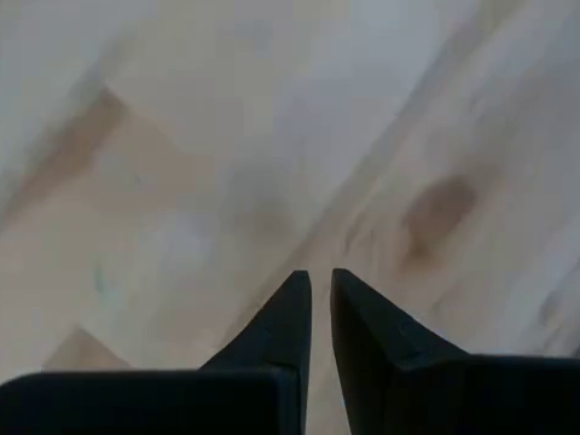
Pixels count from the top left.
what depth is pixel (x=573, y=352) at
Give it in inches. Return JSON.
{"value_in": 5.2}
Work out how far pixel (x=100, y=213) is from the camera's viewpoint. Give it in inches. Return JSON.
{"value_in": 4.8}
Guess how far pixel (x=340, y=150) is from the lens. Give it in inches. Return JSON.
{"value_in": 5.1}
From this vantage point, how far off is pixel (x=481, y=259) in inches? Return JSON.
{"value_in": 5.2}
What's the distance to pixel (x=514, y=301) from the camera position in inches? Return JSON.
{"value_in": 5.2}
